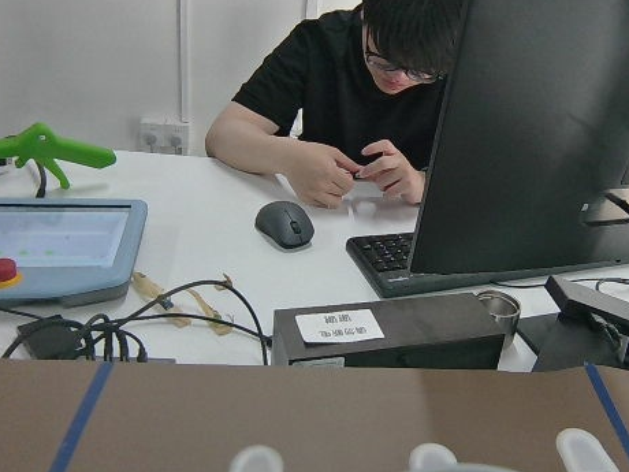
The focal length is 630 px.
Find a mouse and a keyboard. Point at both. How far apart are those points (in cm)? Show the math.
Mouse: at (282, 219), depth ≈ 90.1 cm
Keyboard: at (379, 256), depth ≈ 87.1 cm
Gap in the image plane ≈ 14.8 cm
Depth gap = 90.1 - 87.1 = 3.0 cm
Distance = √(gap in the image plane² + depth gap²) = √(14.8² + 3.0²) = 15.1 cm
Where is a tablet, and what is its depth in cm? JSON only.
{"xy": [66, 252], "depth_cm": 74.9}
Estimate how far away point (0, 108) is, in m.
2.23
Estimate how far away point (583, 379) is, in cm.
54.6
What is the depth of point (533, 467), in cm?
45.2
